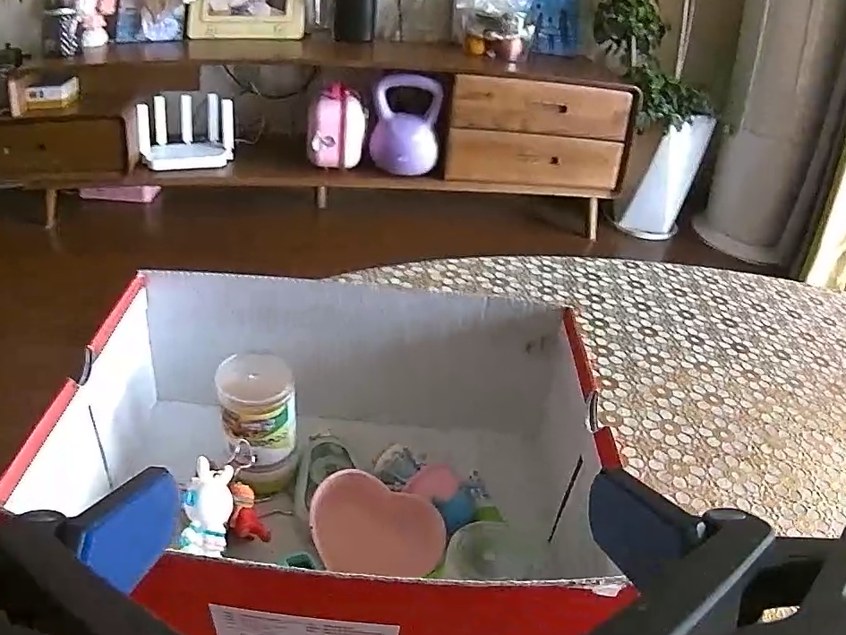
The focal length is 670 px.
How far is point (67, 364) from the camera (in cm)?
131.6
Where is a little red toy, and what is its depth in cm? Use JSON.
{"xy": [249, 519], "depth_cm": 34.0}
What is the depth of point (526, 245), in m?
1.863
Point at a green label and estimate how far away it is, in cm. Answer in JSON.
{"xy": [257, 411], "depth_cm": 36.2}
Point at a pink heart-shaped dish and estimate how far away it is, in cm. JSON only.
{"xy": [379, 519], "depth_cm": 35.2}
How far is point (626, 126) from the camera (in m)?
1.718
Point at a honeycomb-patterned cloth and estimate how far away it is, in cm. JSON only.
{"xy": [749, 361], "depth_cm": 57.1}
